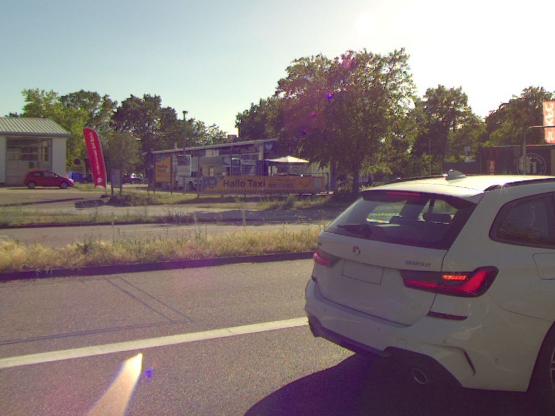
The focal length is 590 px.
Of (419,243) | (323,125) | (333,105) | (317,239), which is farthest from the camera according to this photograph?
(333,105)

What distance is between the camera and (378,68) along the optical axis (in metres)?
33.4

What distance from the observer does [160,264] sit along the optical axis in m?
8.88

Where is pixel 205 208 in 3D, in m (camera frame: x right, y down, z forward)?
(-3.26, 0.00, 26.73)

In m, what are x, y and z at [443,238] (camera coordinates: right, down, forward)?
(0.96, 0.17, 3.42)

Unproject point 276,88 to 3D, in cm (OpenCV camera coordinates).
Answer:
(-7, -645, 3267)

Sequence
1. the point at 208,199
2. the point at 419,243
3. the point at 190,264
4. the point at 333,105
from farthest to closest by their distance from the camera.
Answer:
1. the point at 333,105
2. the point at 208,199
3. the point at 190,264
4. the point at 419,243

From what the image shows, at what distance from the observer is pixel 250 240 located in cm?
1014

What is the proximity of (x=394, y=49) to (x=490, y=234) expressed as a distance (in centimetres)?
3049

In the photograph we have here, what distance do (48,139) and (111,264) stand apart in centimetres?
4990

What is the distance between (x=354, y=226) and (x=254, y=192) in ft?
102

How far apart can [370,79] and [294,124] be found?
6.96 m

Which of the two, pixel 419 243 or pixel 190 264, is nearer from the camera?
pixel 419 243

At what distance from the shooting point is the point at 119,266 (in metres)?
8.61

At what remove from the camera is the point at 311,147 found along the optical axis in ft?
106

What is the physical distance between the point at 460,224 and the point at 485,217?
21cm

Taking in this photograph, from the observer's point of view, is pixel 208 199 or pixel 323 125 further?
pixel 323 125

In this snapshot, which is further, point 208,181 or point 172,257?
point 208,181

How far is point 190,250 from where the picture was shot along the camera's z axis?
9403 millimetres

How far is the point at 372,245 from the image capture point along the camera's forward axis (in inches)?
145

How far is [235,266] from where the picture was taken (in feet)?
28.9

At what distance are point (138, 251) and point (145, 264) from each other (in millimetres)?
313

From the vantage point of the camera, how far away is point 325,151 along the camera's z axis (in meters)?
30.8
